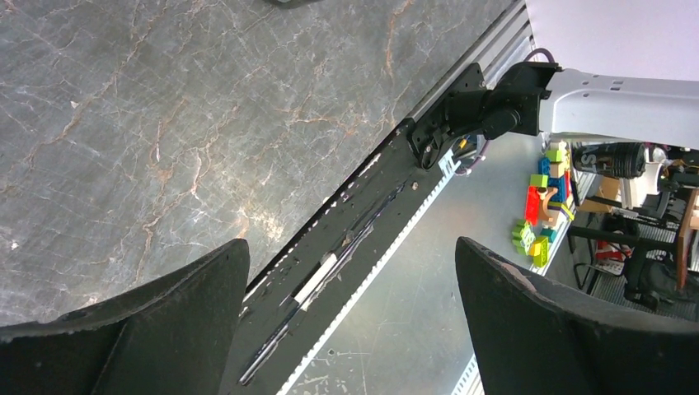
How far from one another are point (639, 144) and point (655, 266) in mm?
3141

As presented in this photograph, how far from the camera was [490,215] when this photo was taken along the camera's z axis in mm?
662

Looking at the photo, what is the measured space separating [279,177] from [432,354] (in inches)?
16.26

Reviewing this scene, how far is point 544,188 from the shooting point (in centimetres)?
76.6

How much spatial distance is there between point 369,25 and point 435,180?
9.37 inches

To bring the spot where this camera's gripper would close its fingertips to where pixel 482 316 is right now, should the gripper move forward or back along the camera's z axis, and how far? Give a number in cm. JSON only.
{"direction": "back", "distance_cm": 3.5}

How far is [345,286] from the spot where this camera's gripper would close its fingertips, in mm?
311

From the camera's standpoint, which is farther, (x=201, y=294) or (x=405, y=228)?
(x=405, y=228)

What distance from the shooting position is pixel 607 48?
0.63 m

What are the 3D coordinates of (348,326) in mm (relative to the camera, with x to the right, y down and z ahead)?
(-9, 165, 458)

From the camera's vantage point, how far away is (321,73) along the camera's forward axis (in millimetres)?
390

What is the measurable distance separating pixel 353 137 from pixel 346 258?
149mm

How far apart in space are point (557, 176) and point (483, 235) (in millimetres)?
266

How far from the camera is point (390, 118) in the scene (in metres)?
0.47

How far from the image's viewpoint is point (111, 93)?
0.885ft

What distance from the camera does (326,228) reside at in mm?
420

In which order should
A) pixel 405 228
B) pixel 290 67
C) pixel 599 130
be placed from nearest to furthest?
pixel 290 67, pixel 599 130, pixel 405 228

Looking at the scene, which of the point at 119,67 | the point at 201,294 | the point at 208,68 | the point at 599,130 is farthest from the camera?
the point at 599,130

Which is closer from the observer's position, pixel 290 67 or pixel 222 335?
pixel 222 335

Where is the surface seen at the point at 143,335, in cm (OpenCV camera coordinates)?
(-4.4, 2.9, 7.4)

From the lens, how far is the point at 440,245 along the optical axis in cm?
57.0

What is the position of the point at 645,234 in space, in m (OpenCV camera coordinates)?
(2.412, 0.302, 2.926)

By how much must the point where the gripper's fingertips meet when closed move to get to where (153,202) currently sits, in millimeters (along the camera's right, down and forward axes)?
(-168, -15, 149)

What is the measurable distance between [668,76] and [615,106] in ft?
1.21

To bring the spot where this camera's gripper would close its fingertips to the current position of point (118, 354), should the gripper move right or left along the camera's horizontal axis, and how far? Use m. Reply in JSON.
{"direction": "left", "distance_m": 0.042}

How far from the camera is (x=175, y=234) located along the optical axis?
0.31 metres

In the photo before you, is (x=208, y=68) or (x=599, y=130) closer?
(x=208, y=68)
